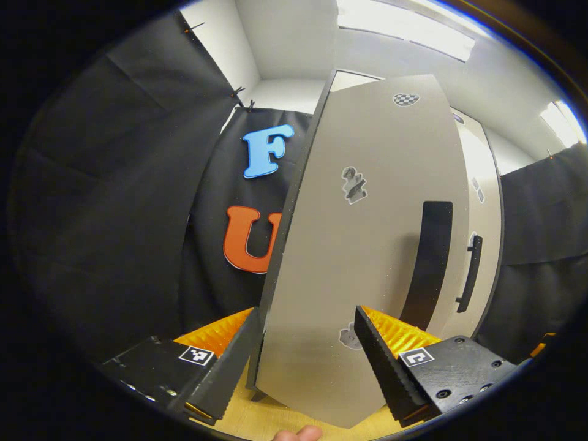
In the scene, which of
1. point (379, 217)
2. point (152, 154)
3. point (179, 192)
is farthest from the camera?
point (179, 192)

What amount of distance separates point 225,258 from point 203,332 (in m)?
0.799

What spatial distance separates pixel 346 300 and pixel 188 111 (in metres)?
0.970

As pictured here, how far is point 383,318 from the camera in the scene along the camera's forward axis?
111 millimetres

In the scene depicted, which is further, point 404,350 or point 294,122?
point 294,122

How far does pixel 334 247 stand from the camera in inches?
10.80

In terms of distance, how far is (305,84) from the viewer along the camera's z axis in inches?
63.40

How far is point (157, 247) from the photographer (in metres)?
0.636

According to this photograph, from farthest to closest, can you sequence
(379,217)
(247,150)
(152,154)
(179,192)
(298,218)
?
(247,150) → (179,192) → (152,154) → (298,218) → (379,217)

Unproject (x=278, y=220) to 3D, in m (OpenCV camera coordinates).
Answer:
(-0.067, -0.002, 0.868)

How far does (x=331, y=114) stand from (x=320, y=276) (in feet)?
1.150

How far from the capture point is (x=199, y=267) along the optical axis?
0.828 metres

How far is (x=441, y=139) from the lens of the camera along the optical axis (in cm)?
20.7

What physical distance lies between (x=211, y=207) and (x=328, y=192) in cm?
73.4

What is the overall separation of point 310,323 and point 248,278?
626 mm

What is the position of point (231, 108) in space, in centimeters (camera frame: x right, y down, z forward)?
(-39.7, -77.4, 97.7)

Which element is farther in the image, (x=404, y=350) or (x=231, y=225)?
(x=231, y=225)

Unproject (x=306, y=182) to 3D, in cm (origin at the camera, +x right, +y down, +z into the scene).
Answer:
(2.1, -7.2, 32.3)

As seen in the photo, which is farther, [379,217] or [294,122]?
[294,122]

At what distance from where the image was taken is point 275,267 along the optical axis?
11.93 inches

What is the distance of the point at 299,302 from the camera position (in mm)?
276

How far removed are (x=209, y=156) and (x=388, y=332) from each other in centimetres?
105.7

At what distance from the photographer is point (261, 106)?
1.104 metres
